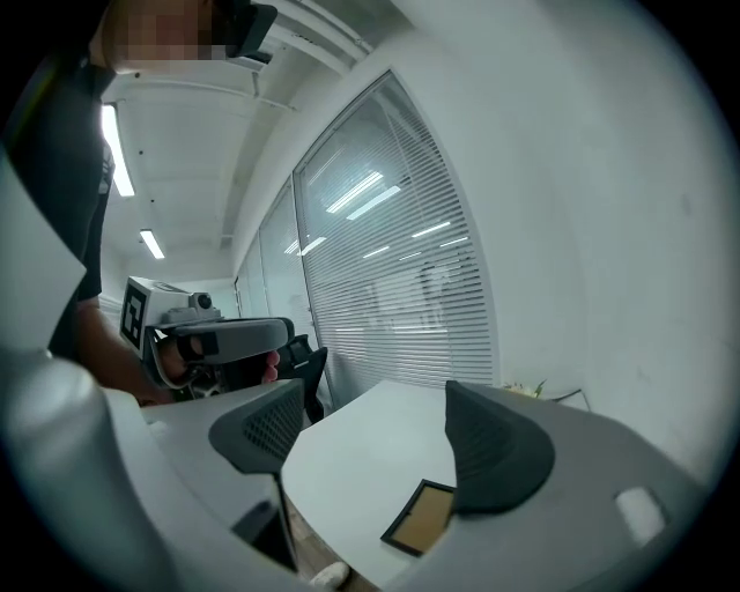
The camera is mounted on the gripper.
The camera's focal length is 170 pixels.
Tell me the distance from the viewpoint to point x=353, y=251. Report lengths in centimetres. 97.4 cm
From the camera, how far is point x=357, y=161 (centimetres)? 88.2 cm
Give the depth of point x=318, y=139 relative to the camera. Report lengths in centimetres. 110.9 cm
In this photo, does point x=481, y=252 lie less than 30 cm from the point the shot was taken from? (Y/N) N
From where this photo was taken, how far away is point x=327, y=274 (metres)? 1.159 m
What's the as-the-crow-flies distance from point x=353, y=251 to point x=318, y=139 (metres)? 1.070 m
